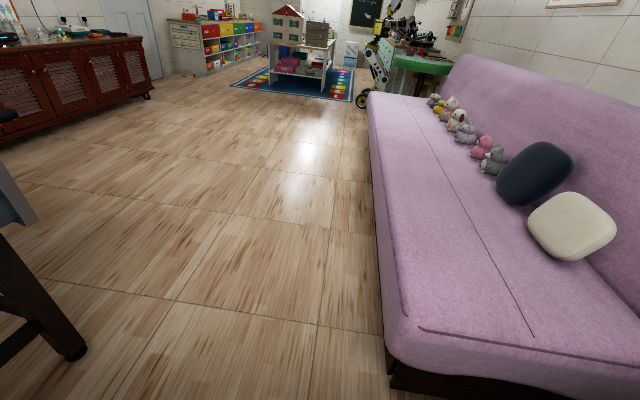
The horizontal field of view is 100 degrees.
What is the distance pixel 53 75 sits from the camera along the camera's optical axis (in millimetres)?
2118

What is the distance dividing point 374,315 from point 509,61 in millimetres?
2239

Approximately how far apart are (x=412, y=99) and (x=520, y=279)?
2.198 metres

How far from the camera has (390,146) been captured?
157.3 centimetres

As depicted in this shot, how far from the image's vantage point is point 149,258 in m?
1.298

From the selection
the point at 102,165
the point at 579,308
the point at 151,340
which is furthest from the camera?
the point at 102,165

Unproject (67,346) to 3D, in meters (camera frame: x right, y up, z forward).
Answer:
(-0.817, -0.474, 0.867)

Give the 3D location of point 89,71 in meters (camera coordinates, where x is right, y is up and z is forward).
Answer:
(-2.053, 1.145, 2.387)

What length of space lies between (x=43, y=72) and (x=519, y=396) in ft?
11.084

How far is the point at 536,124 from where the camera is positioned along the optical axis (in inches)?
51.80

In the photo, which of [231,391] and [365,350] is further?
[365,350]

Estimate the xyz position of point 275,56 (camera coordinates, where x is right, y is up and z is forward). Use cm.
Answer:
(-74.1, 239.0, 446.5)

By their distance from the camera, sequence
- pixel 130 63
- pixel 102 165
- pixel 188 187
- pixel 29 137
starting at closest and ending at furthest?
pixel 188 187 < pixel 102 165 < pixel 29 137 < pixel 130 63

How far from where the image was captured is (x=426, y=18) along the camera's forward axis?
192.44 inches

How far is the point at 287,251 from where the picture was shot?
1.424 meters

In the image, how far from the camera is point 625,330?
70.8cm

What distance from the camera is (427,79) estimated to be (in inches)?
141.39

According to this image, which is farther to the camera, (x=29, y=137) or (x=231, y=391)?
(x=29, y=137)

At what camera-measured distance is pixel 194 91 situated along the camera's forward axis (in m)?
3.683

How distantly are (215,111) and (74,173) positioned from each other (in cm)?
160.5

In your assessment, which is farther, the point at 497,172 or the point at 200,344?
the point at 497,172

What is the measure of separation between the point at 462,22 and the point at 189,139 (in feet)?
10.864

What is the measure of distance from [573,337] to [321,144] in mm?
2231
